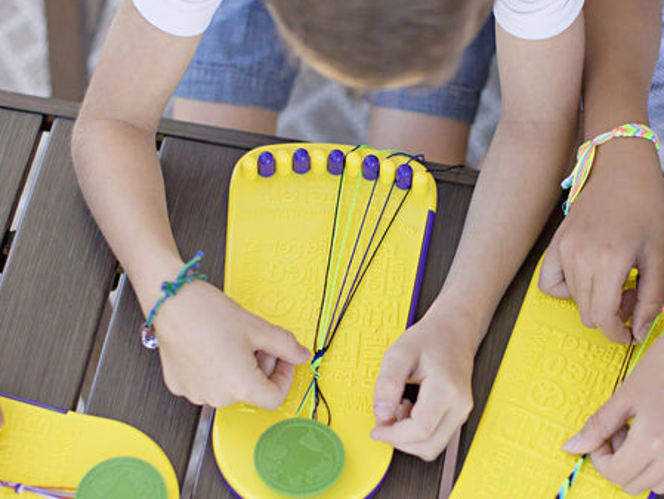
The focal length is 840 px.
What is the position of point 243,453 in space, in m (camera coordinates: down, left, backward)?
(0.17, 0.07, -0.70)

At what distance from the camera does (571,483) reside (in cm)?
67

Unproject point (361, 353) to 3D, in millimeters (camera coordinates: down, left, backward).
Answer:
(91, -27, -742)

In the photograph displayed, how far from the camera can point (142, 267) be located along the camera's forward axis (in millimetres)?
763

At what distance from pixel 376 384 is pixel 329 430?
54 mm

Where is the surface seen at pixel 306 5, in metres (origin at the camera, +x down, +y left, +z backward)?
(-0.16, 0.02, -0.56)

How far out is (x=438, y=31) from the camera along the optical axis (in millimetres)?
560

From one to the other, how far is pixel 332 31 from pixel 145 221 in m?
0.30

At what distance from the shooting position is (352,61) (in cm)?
58

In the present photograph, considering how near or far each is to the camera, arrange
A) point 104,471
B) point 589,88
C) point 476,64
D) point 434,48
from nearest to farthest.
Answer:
point 434,48, point 104,471, point 589,88, point 476,64

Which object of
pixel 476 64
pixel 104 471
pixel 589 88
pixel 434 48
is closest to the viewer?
pixel 434 48

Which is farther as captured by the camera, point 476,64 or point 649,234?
point 476,64

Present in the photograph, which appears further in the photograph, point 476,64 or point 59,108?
point 476,64

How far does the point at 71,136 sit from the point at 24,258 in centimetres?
13

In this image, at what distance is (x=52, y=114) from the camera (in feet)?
2.88

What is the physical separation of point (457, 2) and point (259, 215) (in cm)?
33

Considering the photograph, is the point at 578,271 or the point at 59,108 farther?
the point at 59,108

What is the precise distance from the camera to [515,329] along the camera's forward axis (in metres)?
0.75

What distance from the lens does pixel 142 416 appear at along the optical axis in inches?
28.9

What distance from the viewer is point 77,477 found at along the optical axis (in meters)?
0.70

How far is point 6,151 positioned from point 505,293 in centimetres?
50

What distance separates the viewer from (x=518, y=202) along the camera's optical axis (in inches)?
30.8

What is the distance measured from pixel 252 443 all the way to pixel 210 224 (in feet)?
0.73
